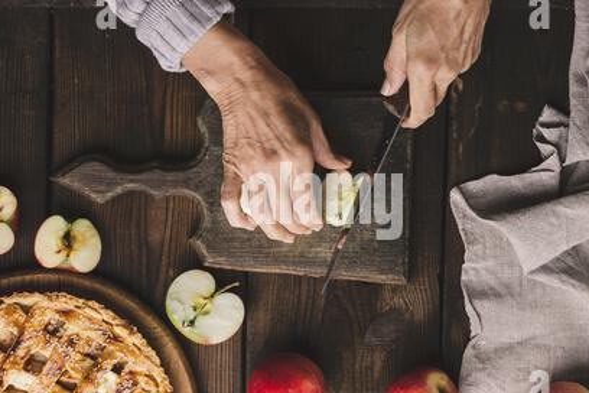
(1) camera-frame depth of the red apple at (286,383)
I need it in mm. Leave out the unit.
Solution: 1018
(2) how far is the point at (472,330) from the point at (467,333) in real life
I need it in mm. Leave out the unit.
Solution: 13
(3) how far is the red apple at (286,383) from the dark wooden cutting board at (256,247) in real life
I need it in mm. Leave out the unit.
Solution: 133
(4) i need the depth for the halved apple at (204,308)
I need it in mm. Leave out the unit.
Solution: 1058
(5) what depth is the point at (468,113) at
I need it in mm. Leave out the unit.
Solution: 1061
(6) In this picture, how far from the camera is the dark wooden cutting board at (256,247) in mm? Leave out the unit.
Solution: 1060
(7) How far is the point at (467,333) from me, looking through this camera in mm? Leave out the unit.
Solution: 1059
